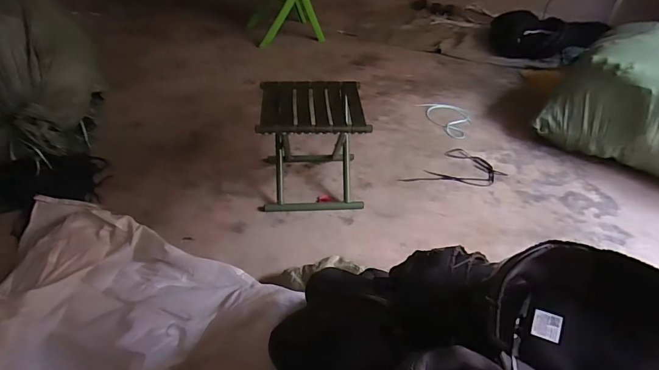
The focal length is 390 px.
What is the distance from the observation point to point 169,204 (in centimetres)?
127.9

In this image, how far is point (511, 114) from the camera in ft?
5.71

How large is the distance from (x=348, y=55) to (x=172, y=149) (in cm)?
113.3

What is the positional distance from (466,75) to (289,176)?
1.19 metres

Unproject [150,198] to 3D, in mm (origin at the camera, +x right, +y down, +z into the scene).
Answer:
(-559, 41, 1220)

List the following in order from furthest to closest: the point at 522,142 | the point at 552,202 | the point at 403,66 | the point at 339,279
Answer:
the point at 403,66 → the point at 522,142 → the point at 552,202 → the point at 339,279

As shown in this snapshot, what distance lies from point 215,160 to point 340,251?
2.626 ft

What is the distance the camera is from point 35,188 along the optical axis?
1.19m

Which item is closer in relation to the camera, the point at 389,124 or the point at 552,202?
the point at 552,202

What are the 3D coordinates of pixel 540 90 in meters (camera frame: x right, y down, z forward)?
(1.027, -0.458, 1.905)

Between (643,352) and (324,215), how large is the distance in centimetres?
90.4

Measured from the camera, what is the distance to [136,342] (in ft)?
2.42

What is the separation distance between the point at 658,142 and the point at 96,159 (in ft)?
6.30

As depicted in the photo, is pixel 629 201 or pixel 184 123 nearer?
pixel 629 201

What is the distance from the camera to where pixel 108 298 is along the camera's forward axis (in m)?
1.01

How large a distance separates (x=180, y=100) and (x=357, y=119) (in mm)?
928

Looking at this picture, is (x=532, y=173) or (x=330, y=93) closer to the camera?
(x=330, y=93)

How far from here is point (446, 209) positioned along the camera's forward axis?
4.101 feet

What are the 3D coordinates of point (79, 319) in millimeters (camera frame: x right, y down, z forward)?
(-612, 330, 959)

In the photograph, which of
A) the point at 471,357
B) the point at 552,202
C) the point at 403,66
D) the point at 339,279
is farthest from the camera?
the point at 403,66

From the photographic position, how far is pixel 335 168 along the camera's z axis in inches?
55.56

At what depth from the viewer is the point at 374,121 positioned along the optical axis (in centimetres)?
163.4

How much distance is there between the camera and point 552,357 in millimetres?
397
